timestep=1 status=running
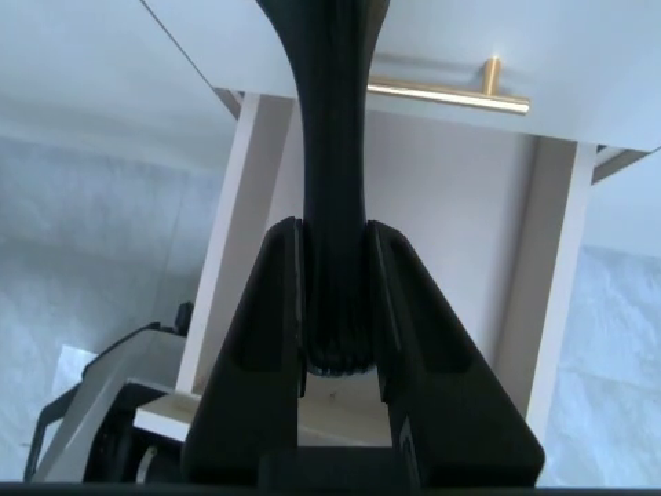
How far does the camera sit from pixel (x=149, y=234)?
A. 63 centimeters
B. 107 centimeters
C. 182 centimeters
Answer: B
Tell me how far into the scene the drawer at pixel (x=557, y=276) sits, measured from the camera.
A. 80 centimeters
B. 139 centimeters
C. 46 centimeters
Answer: C
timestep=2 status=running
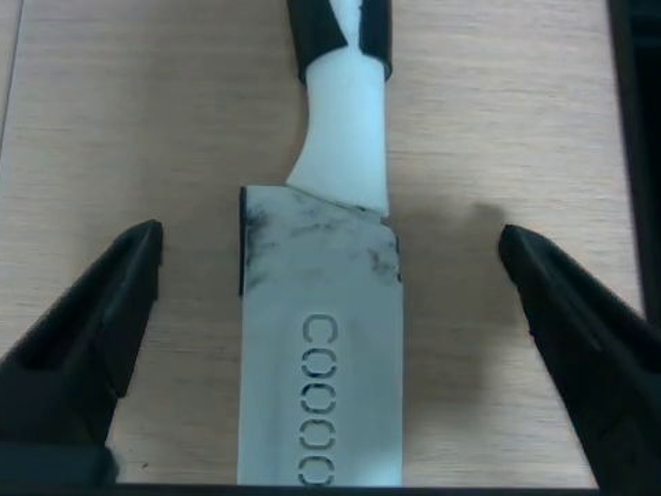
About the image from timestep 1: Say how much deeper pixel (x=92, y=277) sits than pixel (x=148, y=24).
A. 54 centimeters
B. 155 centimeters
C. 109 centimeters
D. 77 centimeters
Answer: D
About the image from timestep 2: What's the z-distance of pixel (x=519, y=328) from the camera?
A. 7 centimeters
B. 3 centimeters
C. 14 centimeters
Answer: C
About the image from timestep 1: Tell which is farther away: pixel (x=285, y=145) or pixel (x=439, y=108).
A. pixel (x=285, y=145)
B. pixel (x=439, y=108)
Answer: A
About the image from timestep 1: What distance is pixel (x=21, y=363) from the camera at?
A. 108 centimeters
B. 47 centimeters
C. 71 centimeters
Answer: A
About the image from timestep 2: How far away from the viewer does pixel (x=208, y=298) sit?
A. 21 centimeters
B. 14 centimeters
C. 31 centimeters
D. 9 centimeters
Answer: B
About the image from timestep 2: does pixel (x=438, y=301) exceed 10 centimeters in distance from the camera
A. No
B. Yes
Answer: B
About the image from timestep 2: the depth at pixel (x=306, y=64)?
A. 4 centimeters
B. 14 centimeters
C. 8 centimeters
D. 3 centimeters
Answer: B
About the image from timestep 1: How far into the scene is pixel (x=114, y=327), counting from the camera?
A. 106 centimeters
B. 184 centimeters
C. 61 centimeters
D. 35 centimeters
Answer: A
